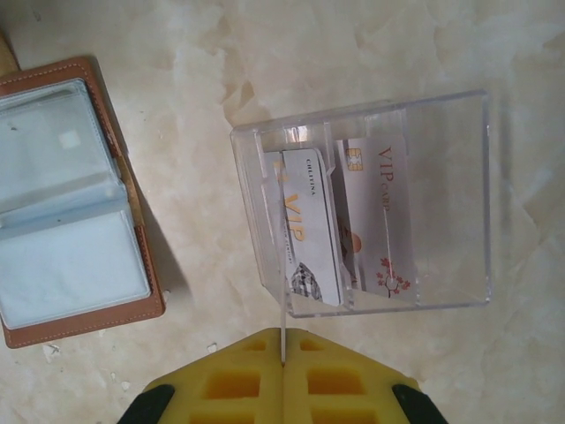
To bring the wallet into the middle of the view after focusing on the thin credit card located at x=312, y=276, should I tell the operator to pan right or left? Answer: Left.
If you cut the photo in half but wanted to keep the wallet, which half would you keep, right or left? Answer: Left.
